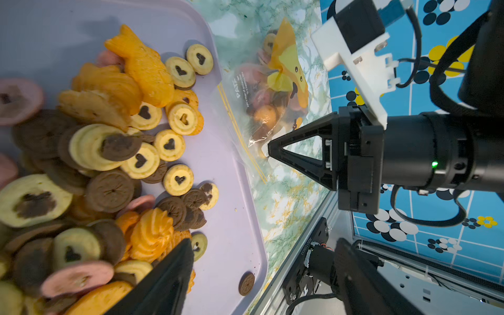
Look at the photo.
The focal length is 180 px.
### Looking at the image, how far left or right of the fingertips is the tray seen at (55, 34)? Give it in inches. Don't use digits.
left by six inches

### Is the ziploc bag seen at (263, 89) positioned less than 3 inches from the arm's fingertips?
no

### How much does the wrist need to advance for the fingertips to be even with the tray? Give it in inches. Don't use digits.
three inches

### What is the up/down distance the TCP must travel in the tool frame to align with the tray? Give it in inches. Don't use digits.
up by four inches

